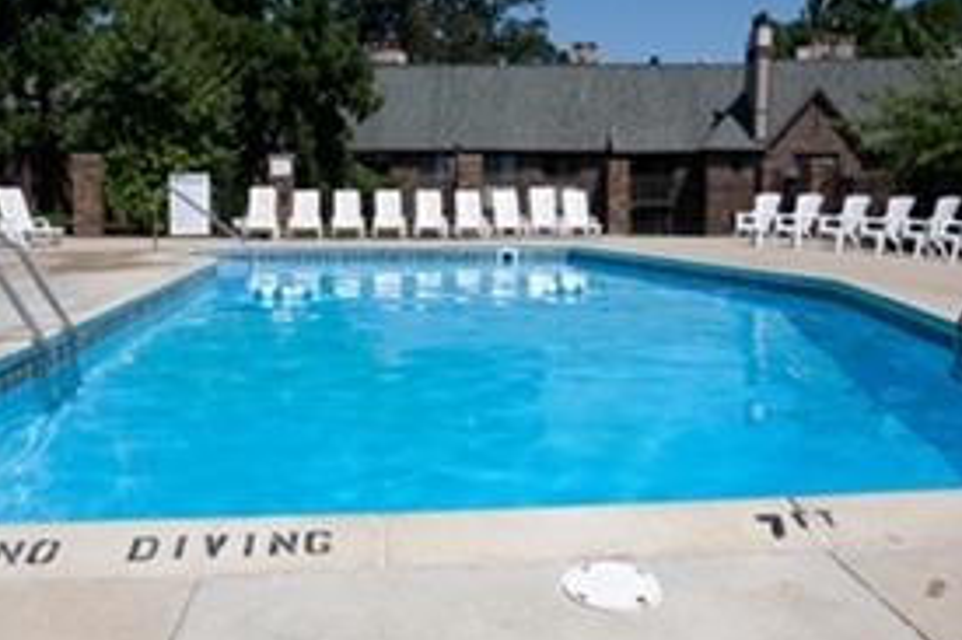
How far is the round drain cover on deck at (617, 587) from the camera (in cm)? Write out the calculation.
Opposite edges: (560, 586), (661, 586)
Physical size ≈ 27.9 cm
Size in the image = 661 - 560 = 101 px
Focal length ≈ 1010 px
Depth = focal length * physical size / size in the image = 1010 * 27.9 / 101 = 279.0 cm
